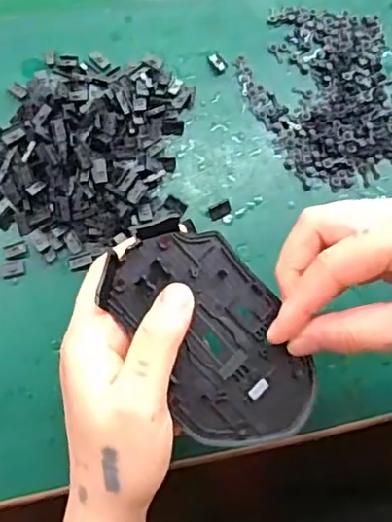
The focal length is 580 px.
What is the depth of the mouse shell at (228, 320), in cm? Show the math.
Endpoints: (140, 228), (278, 440)
Real size: about 12.1 cm
Size in the image = sqrt((278 - 140)^2 + (440 - 228)^2) = 253 px
Depth = focal length * real size / size in the image = 580 * 12.1 / 253 = 27.7 cm
